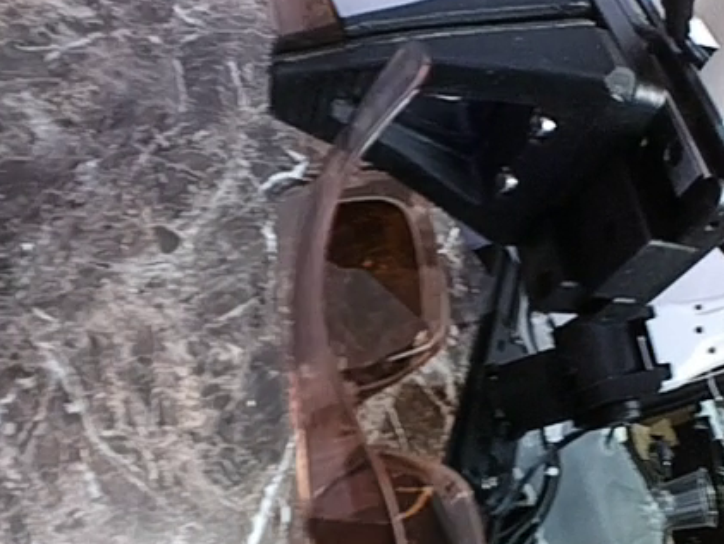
In this photo, of pixel 496,233 and pixel 714,80, the more distant one is pixel 496,233.
The camera is separated from pixel 52,350 by twenty-two centimetres.
Pixel 537,529 sits forty-seven centimetres from the camera.
Measured from the camera, pixel 179,57 is thirty-five centimetres away.
The photo places pixel 298,26 at a depth of thirteen centimetres.
By my estimate, pixel 310,68 is thirteen centimetres from the camera.
From pixel 496,233 to pixel 537,529 it is forty centimetres.
